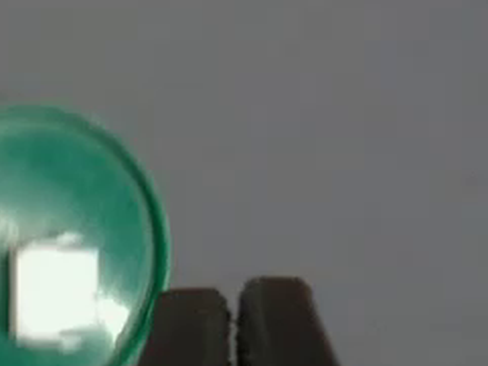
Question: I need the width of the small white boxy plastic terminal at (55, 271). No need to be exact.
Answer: 3 cm

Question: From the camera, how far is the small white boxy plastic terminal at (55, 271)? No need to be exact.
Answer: 38 cm

